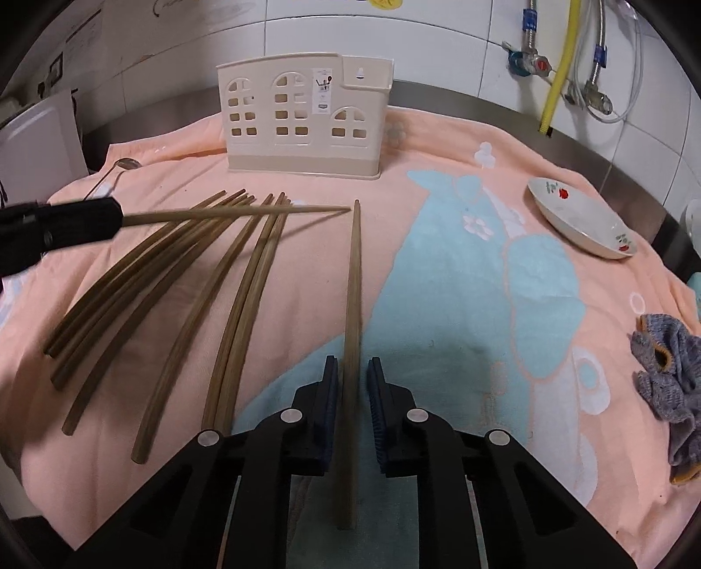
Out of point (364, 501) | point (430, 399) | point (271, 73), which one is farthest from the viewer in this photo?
point (271, 73)

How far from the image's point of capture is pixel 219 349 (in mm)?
127

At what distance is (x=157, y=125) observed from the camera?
0.32m

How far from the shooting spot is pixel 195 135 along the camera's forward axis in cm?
31.6

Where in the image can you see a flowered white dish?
(578,219)

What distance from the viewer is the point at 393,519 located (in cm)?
8.1

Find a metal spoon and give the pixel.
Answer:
(123,165)

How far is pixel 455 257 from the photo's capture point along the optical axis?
0.638 ft

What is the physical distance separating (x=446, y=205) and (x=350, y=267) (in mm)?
148

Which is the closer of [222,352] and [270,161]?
[222,352]

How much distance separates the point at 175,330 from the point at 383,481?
13.6 centimetres

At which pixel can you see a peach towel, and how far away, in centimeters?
(438, 145), 33.3 centimeters

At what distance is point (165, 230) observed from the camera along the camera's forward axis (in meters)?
0.20

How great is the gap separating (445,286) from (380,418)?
4.56 inches

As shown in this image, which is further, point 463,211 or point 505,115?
point 505,115

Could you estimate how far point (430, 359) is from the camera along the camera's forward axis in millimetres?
134

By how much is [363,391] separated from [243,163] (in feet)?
0.97

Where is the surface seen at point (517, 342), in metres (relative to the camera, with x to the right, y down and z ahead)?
(0.104, 0.028, 0.142)

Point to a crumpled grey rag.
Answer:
(666,372)

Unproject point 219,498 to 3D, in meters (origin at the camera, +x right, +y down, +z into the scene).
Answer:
(-0.034, 0.052, 0.049)

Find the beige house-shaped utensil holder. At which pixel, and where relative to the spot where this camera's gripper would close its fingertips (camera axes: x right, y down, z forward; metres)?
(302, 114), offset (-0.049, -0.225, 0.099)

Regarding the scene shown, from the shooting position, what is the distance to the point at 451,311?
0.513ft
